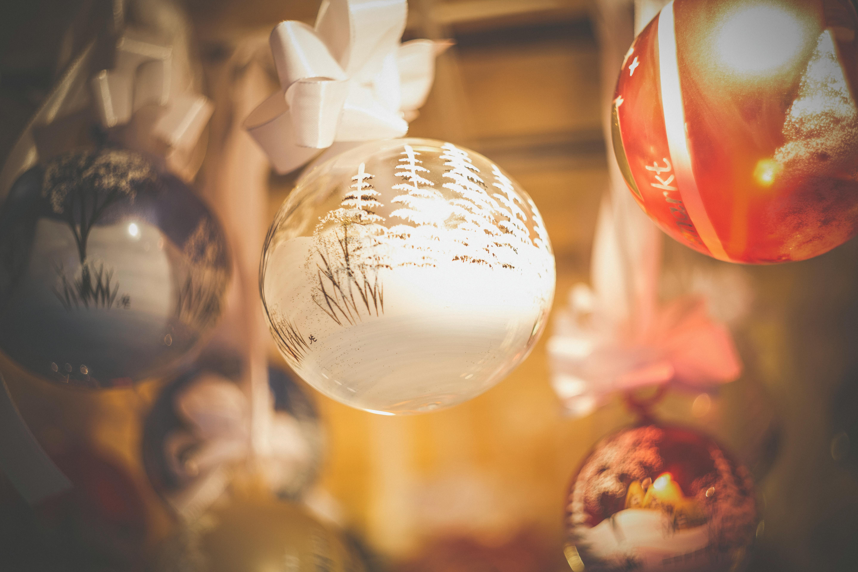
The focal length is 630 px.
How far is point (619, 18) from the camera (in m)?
0.25
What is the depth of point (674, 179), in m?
0.17
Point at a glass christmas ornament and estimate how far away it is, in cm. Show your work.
Position in the image: (407, 275)
Endpoints: (262, 301), (551, 252)
Span in the image = √((551 - 262)² + (301 - 252)²) = 293 px
Actual span ≈ 7.6 cm
Depth = focal length × actual span / span in the image = 630 × 7.6 / 293 = 16.3 cm
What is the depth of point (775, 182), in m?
0.16
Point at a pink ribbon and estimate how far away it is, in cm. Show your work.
Position in the image: (632, 328)
Endpoints: (572, 290), (725, 382)
Span in the image = √((725 - 572)² + (382 - 290)²) = 179 px
Actual span ≈ 7.2 cm
Depth = focal length × actual span / span in the image = 630 × 7.2 / 179 = 25.3 cm
